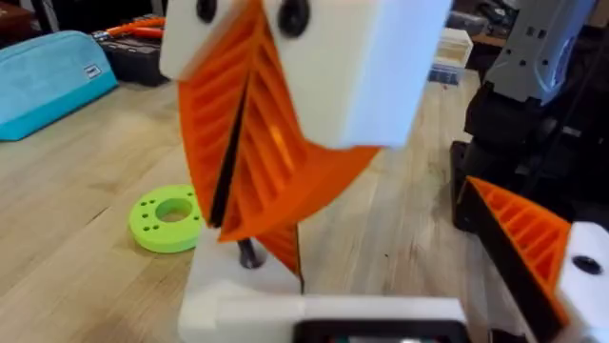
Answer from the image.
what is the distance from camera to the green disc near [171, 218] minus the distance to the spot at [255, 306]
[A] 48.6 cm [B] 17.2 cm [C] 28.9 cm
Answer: [C]
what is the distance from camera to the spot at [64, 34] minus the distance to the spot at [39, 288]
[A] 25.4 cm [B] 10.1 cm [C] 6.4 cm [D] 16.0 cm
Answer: [A]
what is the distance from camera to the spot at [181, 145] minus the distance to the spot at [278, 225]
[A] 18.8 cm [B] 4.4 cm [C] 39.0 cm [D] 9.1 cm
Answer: [C]
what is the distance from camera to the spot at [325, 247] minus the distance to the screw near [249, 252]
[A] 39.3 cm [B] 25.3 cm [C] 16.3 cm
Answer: [B]
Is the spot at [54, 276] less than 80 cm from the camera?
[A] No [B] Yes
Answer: [B]
